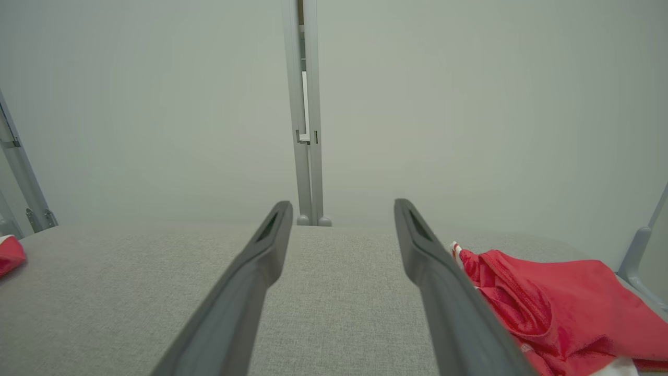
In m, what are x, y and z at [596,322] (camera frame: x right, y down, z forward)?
(0.236, 0.122, 0.215)

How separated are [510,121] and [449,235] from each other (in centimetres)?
39.6

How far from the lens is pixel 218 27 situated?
2.129 ft

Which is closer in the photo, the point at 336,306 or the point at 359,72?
the point at 336,306

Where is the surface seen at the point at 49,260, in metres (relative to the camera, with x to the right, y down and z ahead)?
(-0.457, 0.120, 0.387)

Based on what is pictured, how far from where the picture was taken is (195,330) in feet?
0.191

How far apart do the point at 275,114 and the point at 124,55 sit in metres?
0.459

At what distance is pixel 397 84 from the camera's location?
25.23 inches

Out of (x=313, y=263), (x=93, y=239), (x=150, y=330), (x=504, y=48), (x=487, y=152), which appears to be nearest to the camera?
(x=150, y=330)

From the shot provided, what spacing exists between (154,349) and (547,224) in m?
0.920

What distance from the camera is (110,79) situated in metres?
0.725

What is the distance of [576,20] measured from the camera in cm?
54.5

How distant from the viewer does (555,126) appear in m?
0.626

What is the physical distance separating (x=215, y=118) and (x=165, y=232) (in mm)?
385

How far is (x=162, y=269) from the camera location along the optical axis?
0.359 meters

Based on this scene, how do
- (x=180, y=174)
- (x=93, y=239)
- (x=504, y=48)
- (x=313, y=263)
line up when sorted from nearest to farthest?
(x=313, y=263) → (x=93, y=239) → (x=504, y=48) → (x=180, y=174)

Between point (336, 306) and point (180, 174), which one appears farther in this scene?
point (180, 174)

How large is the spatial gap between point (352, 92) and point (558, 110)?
1.688ft

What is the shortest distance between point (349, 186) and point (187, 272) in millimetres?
486

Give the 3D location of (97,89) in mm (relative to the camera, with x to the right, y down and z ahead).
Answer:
(-709, -291, 739)

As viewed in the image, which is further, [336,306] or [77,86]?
[77,86]

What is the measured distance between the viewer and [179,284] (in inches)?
12.88

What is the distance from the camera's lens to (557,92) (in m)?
0.600
